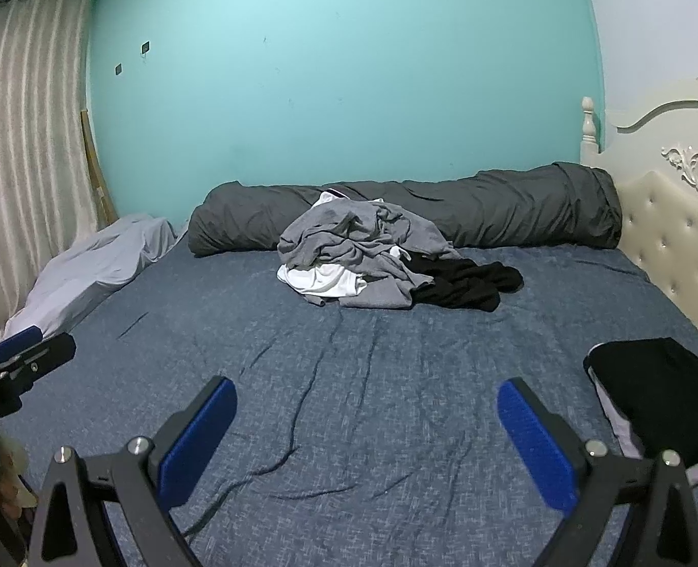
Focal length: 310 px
[INFO] lens-to-spot at <262, 196> distance: 125 centimetres
[INFO] 3D dist the spot at <329, 479> to the spot at <491, 470>: 25 centimetres
[INFO] the spot at <125, 254> distance from the spot at <313, 265>: 103 centimetres
